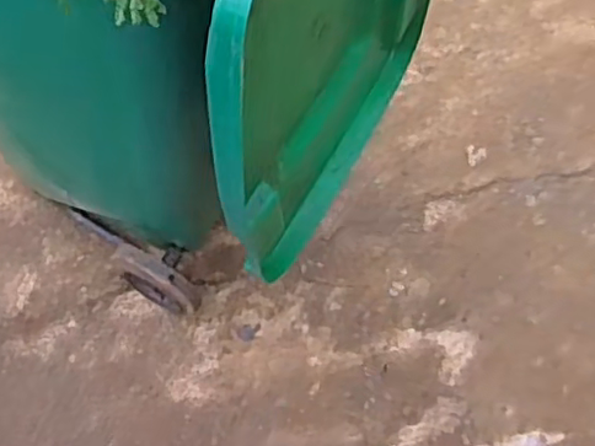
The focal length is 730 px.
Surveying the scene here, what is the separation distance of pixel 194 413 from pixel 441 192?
0.69 metres

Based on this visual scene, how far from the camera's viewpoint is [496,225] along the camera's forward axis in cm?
158.0

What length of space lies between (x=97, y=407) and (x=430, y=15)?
3.834 ft

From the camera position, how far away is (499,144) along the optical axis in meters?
1.65

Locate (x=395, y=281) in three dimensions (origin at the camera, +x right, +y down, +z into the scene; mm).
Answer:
(189, 119, 1496)

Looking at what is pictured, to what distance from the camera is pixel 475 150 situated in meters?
1.64

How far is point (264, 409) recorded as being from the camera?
137.4cm

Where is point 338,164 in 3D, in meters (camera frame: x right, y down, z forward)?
(0.063, -0.097, 1.231)

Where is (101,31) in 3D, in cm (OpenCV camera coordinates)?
(-21.4, -20.7, 77.4)

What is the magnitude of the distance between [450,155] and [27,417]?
102.6cm

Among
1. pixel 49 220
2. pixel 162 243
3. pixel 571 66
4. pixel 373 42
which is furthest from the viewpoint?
pixel 571 66

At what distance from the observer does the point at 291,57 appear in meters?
0.92

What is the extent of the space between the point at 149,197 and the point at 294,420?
50.2 cm

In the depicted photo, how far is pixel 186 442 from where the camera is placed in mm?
1341

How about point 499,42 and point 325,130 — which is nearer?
point 325,130

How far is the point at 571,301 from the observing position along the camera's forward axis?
1.52 meters

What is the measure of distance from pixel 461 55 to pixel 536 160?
300 mm

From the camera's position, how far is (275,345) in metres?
1.44

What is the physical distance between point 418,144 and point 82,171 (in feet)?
2.48

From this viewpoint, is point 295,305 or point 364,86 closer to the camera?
point 364,86

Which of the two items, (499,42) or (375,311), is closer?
(375,311)

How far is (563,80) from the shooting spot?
174.9cm

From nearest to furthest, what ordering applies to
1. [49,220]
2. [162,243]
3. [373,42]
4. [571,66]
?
[373,42], [162,243], [49,220], [571,66]
